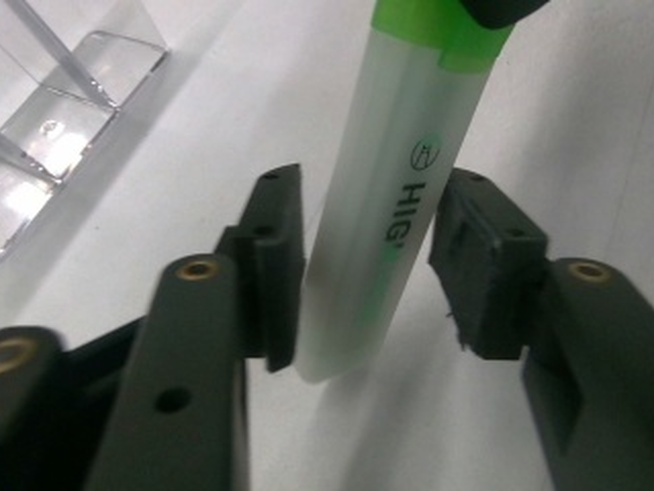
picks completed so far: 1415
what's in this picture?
A highlighter with a pale translucent body and a bright green end sits between two black gripper fingers over a white surface, with a clear plastic object in the top left corner.
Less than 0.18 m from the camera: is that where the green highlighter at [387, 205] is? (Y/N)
Y
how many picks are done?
1415 picks are done so far.
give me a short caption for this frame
Black gripper fingers on either side of a green highlighter above a white surface.
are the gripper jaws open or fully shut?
They're open, with a gap between the two fingers.
